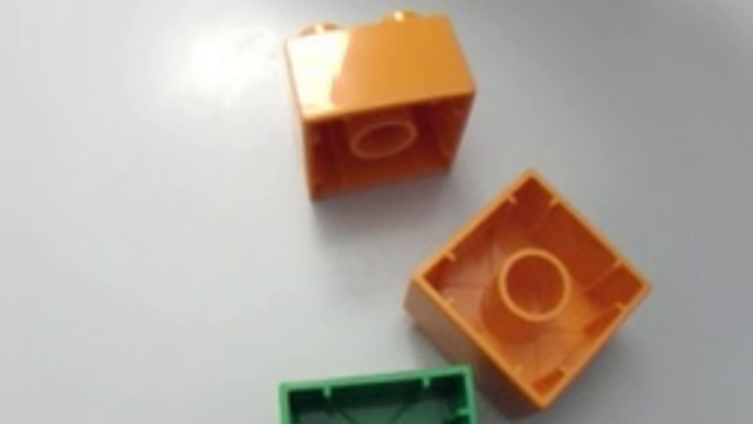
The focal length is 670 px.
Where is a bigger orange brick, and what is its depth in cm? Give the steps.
Position in the image: (380, 75)
Opposite edges: (301, 115), (473, 83)
Apparent size = √((473 - 301)² + (115 - 83)²) = 175 px
Real size ≈ 3.1 cm
Distance = focal length · real size / apparent size = 670 · 3.1 / 175 = 11.9 cm
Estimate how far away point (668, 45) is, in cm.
16.0
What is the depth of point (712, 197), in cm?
14.7
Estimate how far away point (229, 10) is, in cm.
15.3
